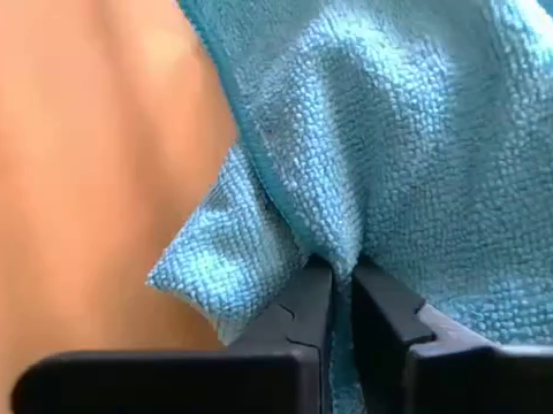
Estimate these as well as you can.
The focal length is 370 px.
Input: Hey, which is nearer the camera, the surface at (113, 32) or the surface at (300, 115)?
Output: The surface at (300, 115)
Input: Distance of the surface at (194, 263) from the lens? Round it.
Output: 10 centimeters
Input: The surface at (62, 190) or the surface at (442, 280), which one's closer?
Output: The surface at (442, 280)
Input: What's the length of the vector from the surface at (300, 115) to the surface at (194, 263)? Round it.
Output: 5 centimeters
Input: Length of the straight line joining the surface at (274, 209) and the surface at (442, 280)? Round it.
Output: 5 centimeters
